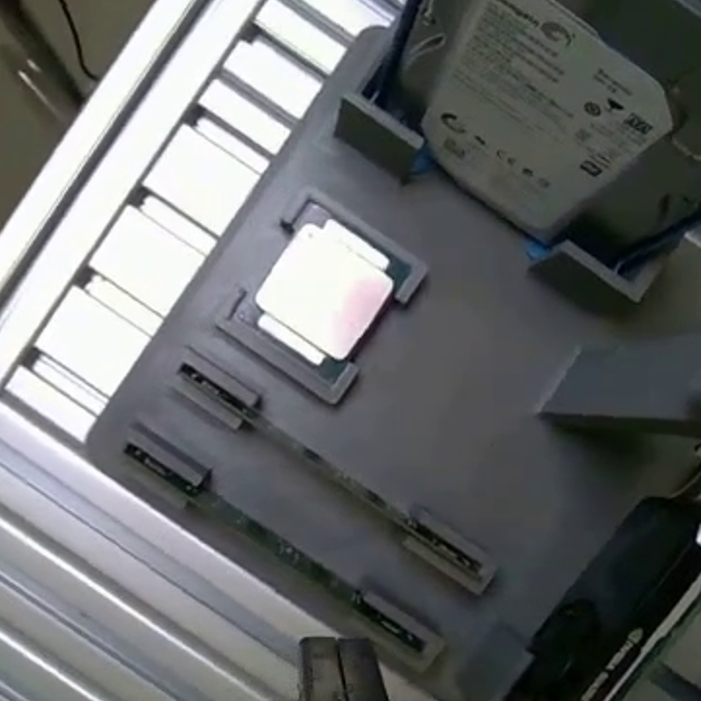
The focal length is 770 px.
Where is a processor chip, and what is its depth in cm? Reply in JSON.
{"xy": [325, 290], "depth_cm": 29.0}
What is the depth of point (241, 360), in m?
0.305
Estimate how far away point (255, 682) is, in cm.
31.9
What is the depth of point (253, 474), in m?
0.307
